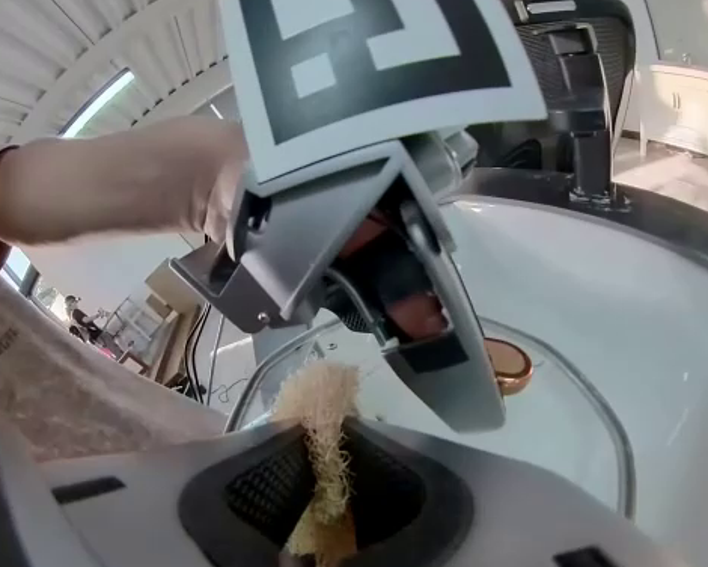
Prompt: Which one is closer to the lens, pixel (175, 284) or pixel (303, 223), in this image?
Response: Pixel (303, 223)

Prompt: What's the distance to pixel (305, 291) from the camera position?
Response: 2.8 inches

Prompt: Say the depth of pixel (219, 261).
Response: 4.7 inches

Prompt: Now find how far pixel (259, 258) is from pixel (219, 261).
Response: 2.5 inches

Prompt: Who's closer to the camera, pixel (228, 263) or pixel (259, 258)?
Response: Pixel (259, 258)

